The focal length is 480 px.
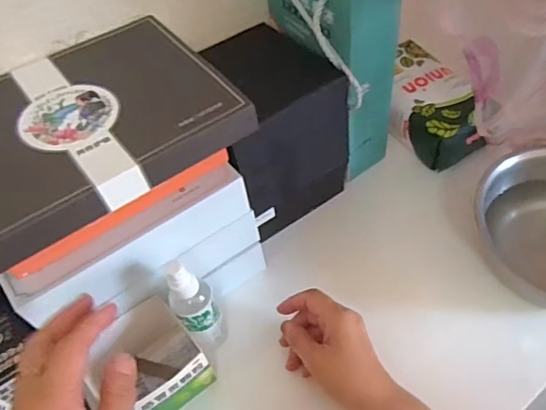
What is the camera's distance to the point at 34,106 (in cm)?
40.7

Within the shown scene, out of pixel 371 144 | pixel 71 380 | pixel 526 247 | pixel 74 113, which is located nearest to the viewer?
pixel 71 380

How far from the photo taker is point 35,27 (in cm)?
43.4

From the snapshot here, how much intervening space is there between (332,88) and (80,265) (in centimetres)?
27.7

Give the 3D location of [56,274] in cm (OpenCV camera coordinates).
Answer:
(-16.4, 5.5, 39.5)

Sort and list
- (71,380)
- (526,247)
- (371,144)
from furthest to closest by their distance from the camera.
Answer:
(371,144)
(526,247)
(71,380)

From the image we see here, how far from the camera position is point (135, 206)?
424 mm

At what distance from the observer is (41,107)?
406 mm

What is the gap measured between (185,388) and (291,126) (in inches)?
10.34

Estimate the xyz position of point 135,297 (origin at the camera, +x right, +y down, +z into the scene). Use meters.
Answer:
(-0.118, 0.084, 0.441)

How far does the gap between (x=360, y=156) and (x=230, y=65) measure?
0.18 meters

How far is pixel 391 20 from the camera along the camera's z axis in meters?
0.47

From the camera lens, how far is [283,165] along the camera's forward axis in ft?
1.62

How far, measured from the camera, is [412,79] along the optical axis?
23.94 inches

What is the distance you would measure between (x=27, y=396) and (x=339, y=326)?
0.24m

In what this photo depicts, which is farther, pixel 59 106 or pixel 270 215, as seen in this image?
pixel 270 215

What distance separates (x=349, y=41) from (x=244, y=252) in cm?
23.3

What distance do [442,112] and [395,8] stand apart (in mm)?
156

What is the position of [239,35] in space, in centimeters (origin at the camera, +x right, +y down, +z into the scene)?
(-3.1, -17.9, 53.6)

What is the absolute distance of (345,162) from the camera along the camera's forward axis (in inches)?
22.52

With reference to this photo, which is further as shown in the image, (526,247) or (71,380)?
(526,247)

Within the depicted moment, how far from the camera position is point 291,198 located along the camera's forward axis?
0.54 m
